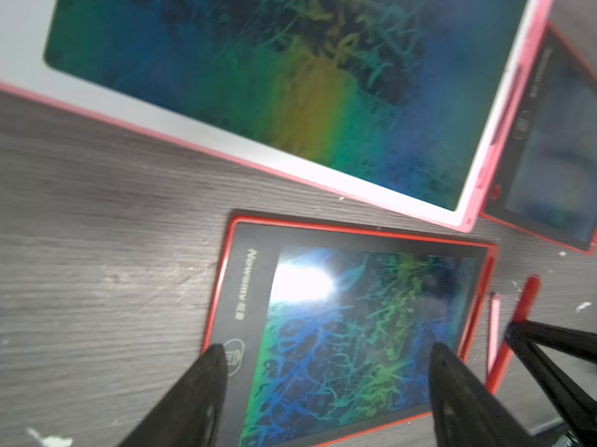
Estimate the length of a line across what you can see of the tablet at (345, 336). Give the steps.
Actual size ≈ 13.9 cm
Edges: (334, 441), (358, 229)
Size in the image = sqrt((358 - 334)^2 + (441 - 229)^2) = 213 px
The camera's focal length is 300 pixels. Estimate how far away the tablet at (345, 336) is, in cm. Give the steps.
Depth = focal length * actual size / size in the image = 300 * 13.9 / 213 = 19.6 cm
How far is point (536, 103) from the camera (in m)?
0.237
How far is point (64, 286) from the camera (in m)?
0.122
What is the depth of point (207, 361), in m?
0.084
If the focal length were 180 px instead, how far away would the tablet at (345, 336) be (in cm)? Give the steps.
Depth = focal length * actual size / size in the image = 180 * 13.9 / 213 = 11.7 cm
